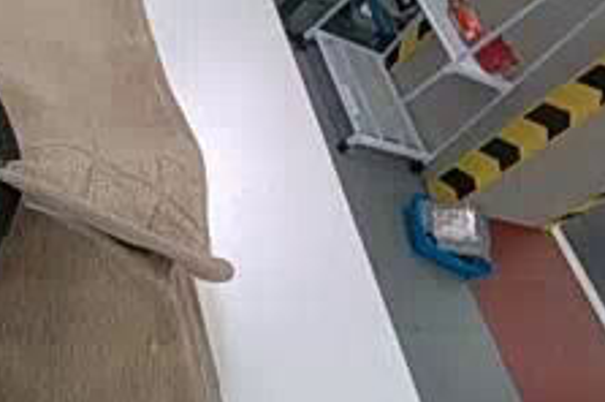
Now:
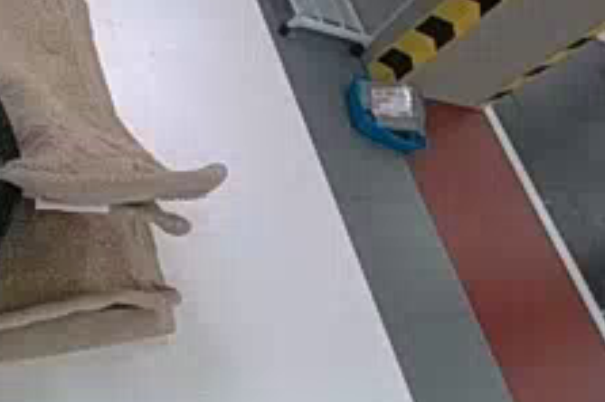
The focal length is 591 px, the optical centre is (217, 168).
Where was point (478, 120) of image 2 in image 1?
[546, 241]
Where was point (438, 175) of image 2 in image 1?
[504, 302]
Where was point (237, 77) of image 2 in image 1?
[324, 289]
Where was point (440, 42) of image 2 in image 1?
[505, 163]
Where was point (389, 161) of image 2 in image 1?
[451, 287]
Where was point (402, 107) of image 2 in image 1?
[466, 230]
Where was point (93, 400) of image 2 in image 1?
out of view
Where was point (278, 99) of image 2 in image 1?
[367, 311]
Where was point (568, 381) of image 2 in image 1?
out of view
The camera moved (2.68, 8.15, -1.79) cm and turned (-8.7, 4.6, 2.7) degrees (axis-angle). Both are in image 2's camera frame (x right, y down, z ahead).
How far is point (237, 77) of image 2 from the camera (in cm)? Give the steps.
Match in image 1: (324, 289)
Lens distortion: small
Without the rotation = (324, 289) rotated by (8.7, -4.6, -2.7) degrees = (277, 193)
Disparity in y = 193 - 77 = 116 px
Pixels from centre = 193 - 168 = 25 px
Depth = (focal length * move down - pixels from centre * move ahead) / disparity = (591 * 8.15 - 25 * (-1.79)) / 116 = (4816.65 - (-44.75)) / 116 = 4861.4 / 116 = 41.9 cm
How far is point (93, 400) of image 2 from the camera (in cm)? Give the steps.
Match in image 1: out of view, so can't triangulate
Depth by eye ≈ 24.7 cm
